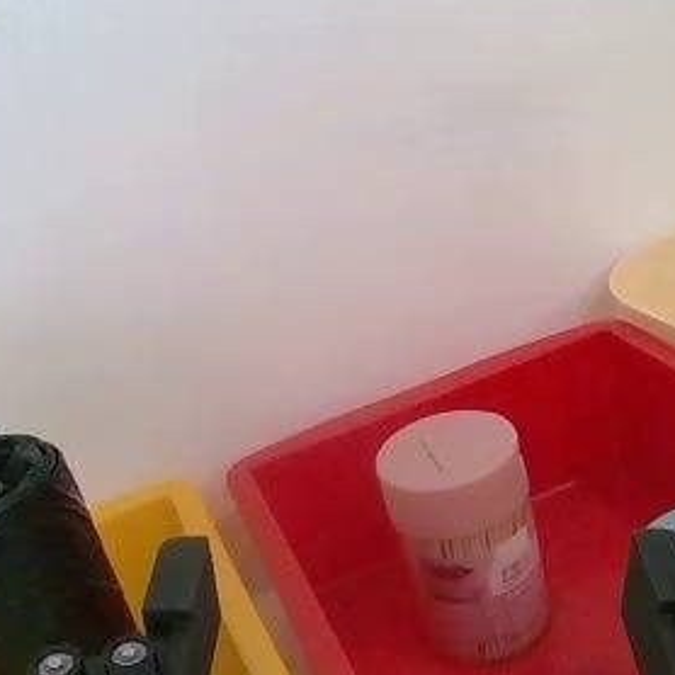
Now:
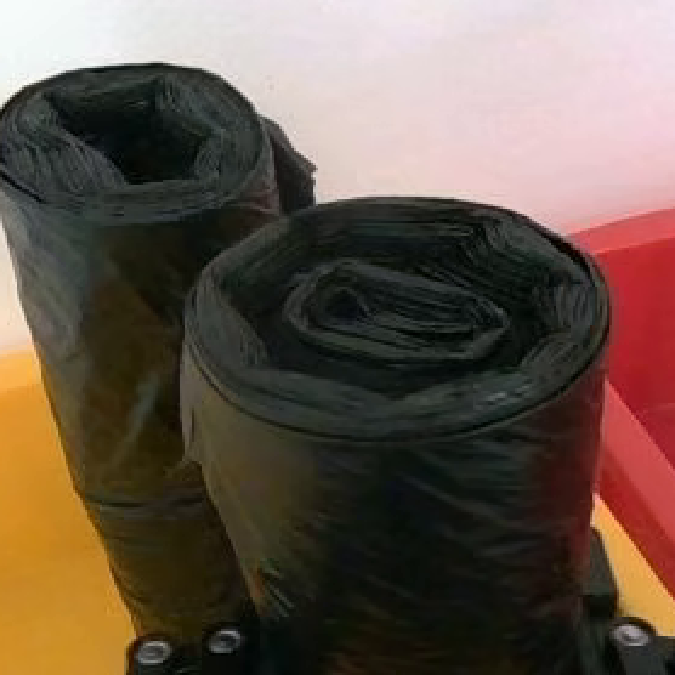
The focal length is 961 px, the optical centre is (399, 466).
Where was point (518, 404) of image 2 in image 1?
out of view
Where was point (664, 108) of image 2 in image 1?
[359, 336]
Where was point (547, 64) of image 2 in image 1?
[255, 325]
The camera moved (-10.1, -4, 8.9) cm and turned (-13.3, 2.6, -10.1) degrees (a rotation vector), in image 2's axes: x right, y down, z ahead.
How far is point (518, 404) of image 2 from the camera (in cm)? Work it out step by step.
Same point in image 1: out of view, so can't triangulate
Depth: about 10.4 cm
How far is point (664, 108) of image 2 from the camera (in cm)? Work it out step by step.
Same point in image 1: (359, 336)
Lens distortion: small
With the camera's turn undone = (359, 336) rotated by (13.3, -2.6, 10.1) degrees = (357, 88)
Parallax in x = 357 - 664 = -307 px
Pixels from centre = 357 - 399 = -42 px
Depth = (focal length * move right - pixels from centre * move ahead) / parallax = (961 * (-10.1) - (-42) * 8.9) / (-307) = (-9706.1 - (-373.8)) / (-307) = -9332.3 / (-307) = 30.4 cm
